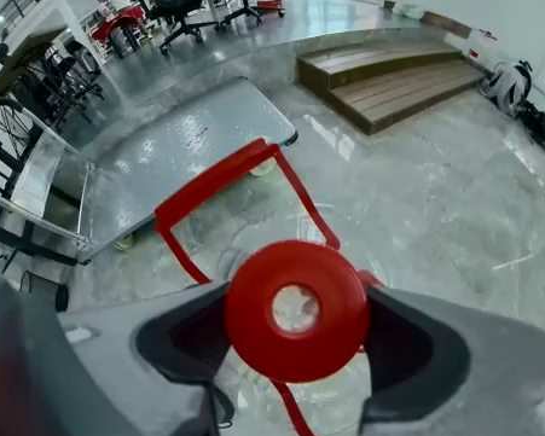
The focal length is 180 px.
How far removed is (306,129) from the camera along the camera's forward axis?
0.866 m

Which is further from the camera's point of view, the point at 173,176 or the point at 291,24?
the point at 291,24

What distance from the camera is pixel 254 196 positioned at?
30.42 inches

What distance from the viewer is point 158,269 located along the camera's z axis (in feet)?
2.391

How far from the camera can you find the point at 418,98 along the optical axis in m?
0.698

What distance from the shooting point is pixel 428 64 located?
829 mm

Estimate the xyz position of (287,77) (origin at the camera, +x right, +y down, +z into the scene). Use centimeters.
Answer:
(7.2, -91.7, 100.0)

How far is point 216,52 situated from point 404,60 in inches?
50.22

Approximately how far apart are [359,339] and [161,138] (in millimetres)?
1016

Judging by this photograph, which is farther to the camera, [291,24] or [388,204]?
[291,24]

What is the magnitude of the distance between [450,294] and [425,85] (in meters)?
1.214

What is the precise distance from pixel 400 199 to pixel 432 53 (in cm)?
138.7

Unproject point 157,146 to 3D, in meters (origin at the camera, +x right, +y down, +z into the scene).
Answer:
(-0.544, -0.315, 0.760)

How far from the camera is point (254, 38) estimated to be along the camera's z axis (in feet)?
3.089

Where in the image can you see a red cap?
[296,309]

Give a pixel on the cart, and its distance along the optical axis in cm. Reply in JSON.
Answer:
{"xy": [189, 155], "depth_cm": 68.3}

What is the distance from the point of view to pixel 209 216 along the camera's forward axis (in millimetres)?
773

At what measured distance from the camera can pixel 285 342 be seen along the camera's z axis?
0.226ft

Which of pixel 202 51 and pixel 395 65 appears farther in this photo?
pixel 202 51
